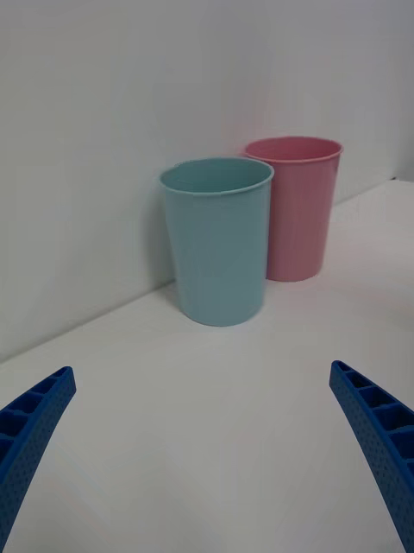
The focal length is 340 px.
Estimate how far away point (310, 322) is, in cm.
53.1
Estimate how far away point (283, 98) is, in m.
0.636
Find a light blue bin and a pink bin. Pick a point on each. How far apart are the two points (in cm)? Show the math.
Light blue bin: pixel (217, 225), depth ~ 43.5 cm
Pink bin: pixel (304, 181), depth ~ 51.8 cm
Difference in the image plane ~ 15.7 cm
Depth difference = 51.8 - 43.5 = 8.3 cm
Distance = sqrt(difference in the image plane**2 + depth difference**2) = sqrt(15.7**2 + 8.3**2) = 17.8 cm
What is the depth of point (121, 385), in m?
0.449
